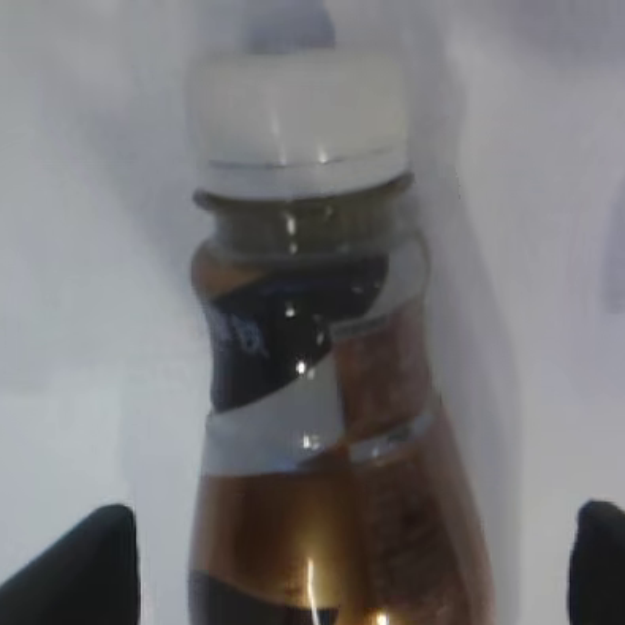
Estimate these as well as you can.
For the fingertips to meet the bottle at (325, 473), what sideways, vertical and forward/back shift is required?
0.4 cm left; 1.4 cm up; 0.2 cm forward
